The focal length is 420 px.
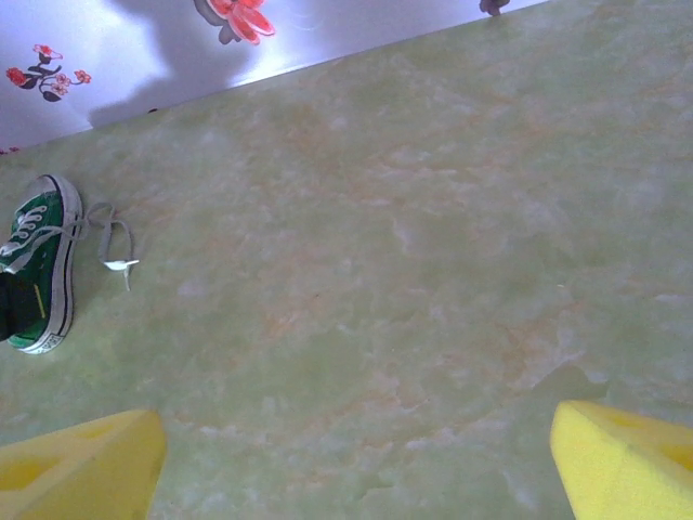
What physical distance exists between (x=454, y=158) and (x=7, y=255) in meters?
0.498

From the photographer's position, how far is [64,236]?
51.2 cm

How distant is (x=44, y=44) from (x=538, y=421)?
696mm

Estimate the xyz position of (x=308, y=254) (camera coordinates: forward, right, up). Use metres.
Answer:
(0.411, -0.040, 0.007)

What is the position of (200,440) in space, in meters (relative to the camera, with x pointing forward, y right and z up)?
(0.355, -0.126, -0.152)

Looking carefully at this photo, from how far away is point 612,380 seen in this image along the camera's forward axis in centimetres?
28.2

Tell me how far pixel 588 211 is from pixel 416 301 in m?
0.159

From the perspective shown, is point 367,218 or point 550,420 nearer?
point 550,420

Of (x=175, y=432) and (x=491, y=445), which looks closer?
(x=491, y=445)

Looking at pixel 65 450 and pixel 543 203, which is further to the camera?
pixel 543 203

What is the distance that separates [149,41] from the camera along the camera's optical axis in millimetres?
528

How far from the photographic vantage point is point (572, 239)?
0.336m

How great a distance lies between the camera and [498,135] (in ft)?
1.331

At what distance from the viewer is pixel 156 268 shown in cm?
46.8

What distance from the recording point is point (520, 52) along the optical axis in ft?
1.466

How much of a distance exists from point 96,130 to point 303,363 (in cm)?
54.2

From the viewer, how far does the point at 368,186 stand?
42.6 centimetres
